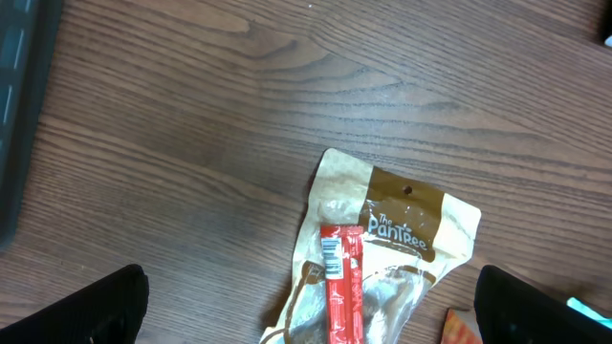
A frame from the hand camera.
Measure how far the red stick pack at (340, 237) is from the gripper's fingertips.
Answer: 15.2 cm
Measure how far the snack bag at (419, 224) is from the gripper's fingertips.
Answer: 18.7 cm
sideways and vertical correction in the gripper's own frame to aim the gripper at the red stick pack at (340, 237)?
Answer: right 2.7 cm, down 8.0 cm
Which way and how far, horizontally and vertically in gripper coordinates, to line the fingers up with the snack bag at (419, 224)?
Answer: right 9.3 cm, down 7.8 cm
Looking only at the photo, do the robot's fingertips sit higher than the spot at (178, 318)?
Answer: yes
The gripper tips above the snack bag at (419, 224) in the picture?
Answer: no
